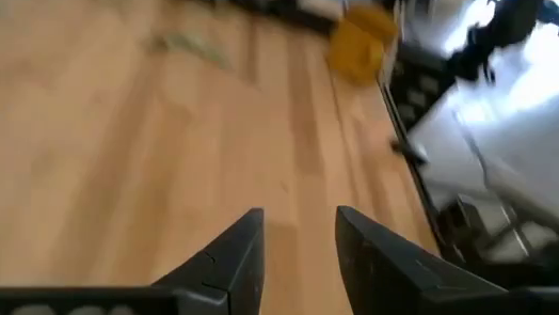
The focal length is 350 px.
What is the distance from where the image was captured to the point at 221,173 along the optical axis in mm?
381

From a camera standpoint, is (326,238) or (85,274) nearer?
(85,274)

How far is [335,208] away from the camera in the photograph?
16.02 inches

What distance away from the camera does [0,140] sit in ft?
1.03

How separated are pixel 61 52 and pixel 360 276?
0.46 meters

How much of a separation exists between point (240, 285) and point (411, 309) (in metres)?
0.03

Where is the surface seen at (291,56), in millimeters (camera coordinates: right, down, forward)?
(21, -174, 599)

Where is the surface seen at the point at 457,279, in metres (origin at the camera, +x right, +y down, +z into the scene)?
(0.032, 0.022, 0.062)

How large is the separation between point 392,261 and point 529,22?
2.727ft

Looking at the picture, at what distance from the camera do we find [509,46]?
0.72 meters

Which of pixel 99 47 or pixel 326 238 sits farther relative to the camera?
pixel 99 47

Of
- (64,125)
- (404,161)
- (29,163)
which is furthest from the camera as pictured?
(404,161)

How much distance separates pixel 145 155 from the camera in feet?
1.18

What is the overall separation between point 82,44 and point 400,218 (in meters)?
0.46

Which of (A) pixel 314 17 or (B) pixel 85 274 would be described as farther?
(A) pixel 314 17

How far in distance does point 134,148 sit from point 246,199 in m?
0.13

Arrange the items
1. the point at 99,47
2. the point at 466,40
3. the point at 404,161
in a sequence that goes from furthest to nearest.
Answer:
the point at 466,40 > the point at 404,161 > the point at 99,47

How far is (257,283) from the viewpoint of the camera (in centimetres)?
8.9

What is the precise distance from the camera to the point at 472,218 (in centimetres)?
39.6

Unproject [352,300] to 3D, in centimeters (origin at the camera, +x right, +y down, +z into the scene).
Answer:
(1.9, 3.8, 9.2)

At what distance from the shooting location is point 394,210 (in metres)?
0.44

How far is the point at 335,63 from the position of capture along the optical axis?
61.4cm

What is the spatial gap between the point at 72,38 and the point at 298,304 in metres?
0.42
